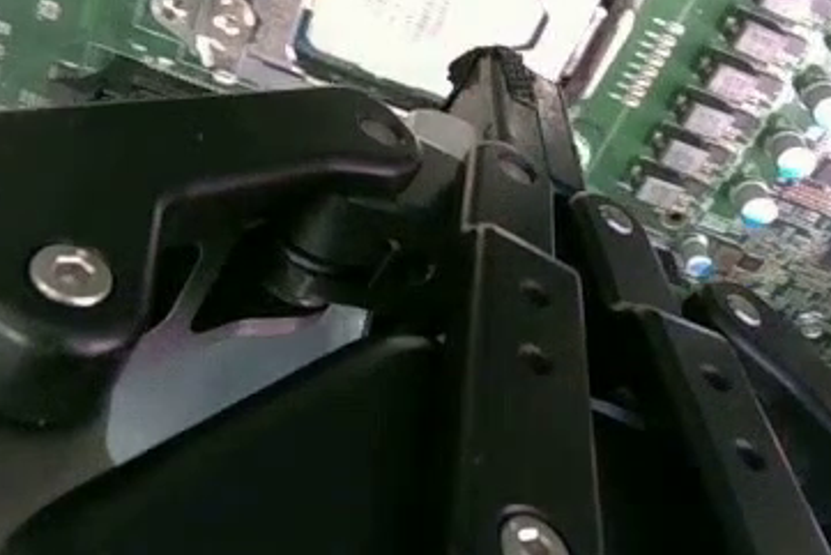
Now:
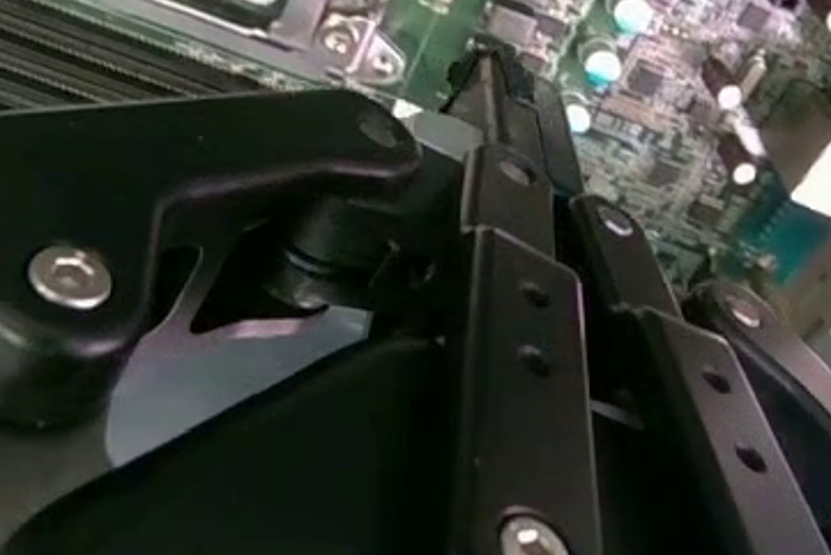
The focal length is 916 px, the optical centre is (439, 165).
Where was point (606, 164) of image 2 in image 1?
[779, 250]
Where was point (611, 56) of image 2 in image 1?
[804, 150]
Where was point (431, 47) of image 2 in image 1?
[618, 138]
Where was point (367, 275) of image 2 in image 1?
on the gripper
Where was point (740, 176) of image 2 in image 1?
out of view
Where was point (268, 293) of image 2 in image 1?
on the gripper
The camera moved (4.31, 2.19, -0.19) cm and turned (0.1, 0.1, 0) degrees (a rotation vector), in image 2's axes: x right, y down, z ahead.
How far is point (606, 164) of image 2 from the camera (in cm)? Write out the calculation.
Same point in image 1: (779, 250)
Lens distortion: small
With the camera's turn undone = (779, 250) rotated by (-0.1, -0.1, 0) degrees = (777, 252)
Disparity in x = 777 - 606 = 171 px
Pixels from centre = 777 - 439 = 338 px
Depth = (focal length · move right - pixels from centre · move ahead) / disparity = (916 · 4.31 - 338 · (-0.19)) / 171 = (3947.96 - (-64.22)) / 171 = 4012.18 / 171 = 23.5 cm
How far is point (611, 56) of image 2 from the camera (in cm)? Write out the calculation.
Same point in image 1: (804, 150)
Lens distortion: small
With the camera's turn undone = (804, 150) rotated by (-0.1, -0.1, 0) degrees = (802, 152)
Disparity in x = 802 - 611 = 191 px
Pixels from centre = 802 - 439 = 363 px
Depth = (focal length · move right - pixels from centre · move ahead) / disparity = (916 · 4.31 - 363 · (-0.19)) / 191 = (3947.96 - (-68.97)) / 191 = 4016.93 / 191 = 21.0 cm
